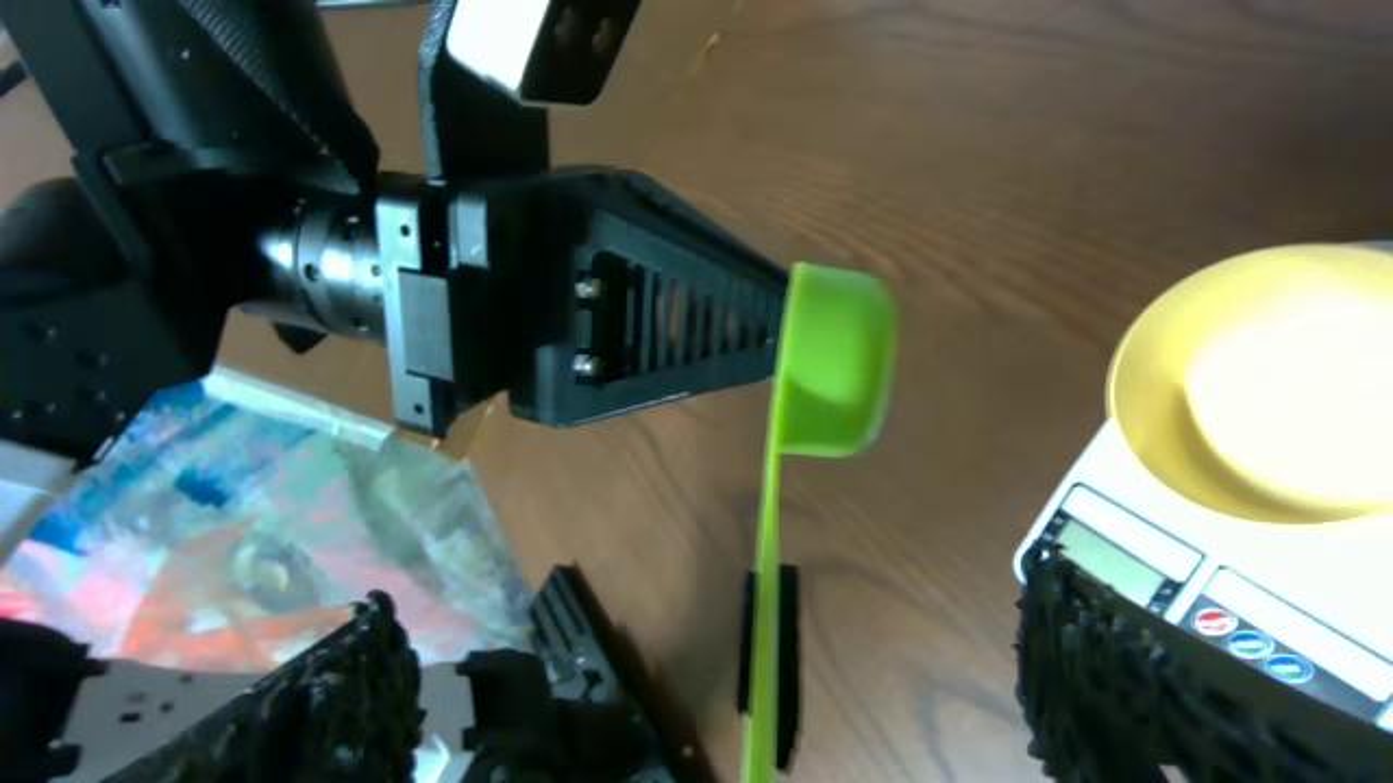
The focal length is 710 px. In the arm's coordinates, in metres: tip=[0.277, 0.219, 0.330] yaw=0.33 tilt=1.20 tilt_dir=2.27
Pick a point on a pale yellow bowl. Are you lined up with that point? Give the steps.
Pale yellow bowl: pixel (1250, 377)
Going straight down, the gripper lands at: (784, 677)
Gap right in the image ≈ 0.077 m
Gap up in the image ≈ 0.164 m
Image right, in the arm's axes = (cos(yaw), sin(yaw)) = (cos(0.33), sin(0.33)) = (0.946, 0.324)
Image up, in the arm's axes = (-sin(yaw), cos(yaw)) = (-0.324, 0.946)
Move = gap right × image right + gap up × image up = 0.077 × (0.946, 0.324) + 0.164 × (-0.324, 0.946) = (0.020, 0.180) m
Goal = tip + move = (0.277, 0.219) + (0.020, 0.180) = (0.297, 0.399) m
Distance to move = √(0.020² + 0.180²) = 0.181 m
Lined up (within 0.02 m)? 0.181 ≥ 0.02, so no
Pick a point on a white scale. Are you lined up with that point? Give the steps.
White scale: pixel (1274, 588)
Going straight down, the gripper lands at: (784, 677)
Gap right in the image ≈ 0.049 m
Gap up in the image ≈ 0.081 m
Image right, in the arm's axes = (cos(yaw), sin(yaw)) = (cos(0.33), sin(0.33)) = (0.946, 0.324)
Image up, in the arm's axes = (-sin(yaw), cos(yaw)) = (-0.324, 0.946)
Move = gap right × image right + gap up × image up = 0.049 × (0.946, 0.324) + 0.081 × (-0.324, 0.946) = (0.020, 0.093) m
Goal = tip + move = (0.277, 0.219) + (0.020, 0.093) = (0.297, 0.312) m
Distance to move = √(0.020² + 0.093²) = 0.095 m
Lined up (within 0.02 m)? 0.095 ≥ 0.02, so no
